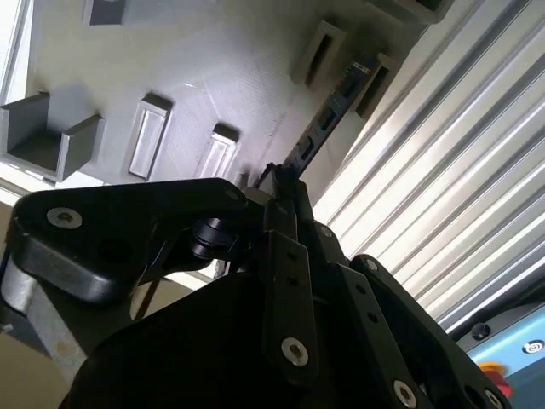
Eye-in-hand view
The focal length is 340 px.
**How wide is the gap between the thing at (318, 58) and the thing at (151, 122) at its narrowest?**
3.1 inches

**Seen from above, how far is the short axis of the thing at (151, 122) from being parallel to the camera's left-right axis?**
28°

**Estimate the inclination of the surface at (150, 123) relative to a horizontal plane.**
7°

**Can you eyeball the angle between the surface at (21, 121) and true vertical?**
4°

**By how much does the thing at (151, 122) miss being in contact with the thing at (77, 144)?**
0.8 inches

